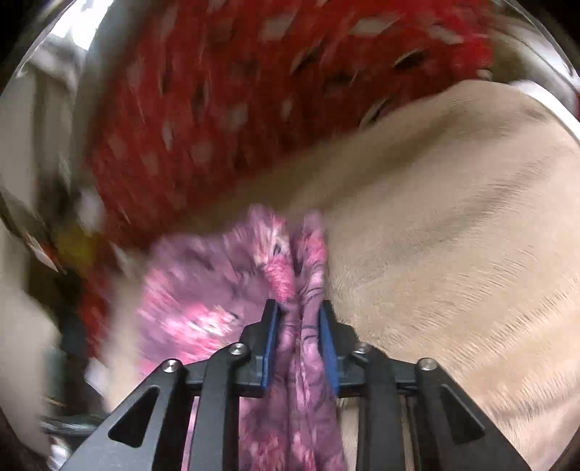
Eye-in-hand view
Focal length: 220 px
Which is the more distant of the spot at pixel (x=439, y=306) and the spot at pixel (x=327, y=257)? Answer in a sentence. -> The spot at pixel (x=327, y=257) is deeper.
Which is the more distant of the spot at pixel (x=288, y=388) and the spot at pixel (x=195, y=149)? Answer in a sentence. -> The spot at pixel (x=195, y=149) is deeper.
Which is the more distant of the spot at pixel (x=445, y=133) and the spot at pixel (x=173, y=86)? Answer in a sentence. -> The spot at pixel (x=173, y=86) is deeper.
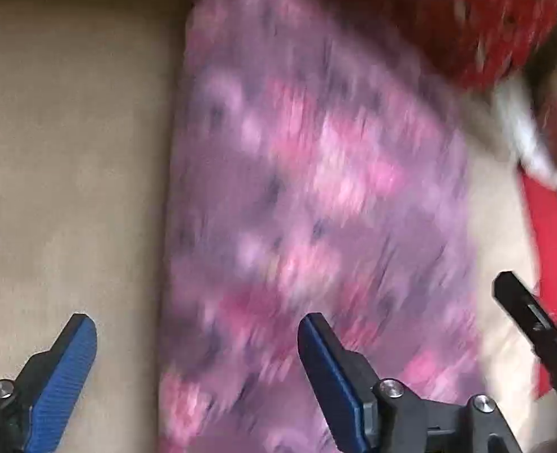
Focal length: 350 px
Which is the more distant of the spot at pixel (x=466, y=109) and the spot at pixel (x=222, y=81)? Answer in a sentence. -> The spot at pixel (x=466, y=109) is deeper.
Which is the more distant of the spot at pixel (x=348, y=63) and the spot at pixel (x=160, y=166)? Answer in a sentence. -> The spot at pixel (x=348, y=63) is deeper.
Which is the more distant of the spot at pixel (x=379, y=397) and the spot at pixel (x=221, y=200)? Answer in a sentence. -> The spot at pixel (x=221, y=200) is deeper.
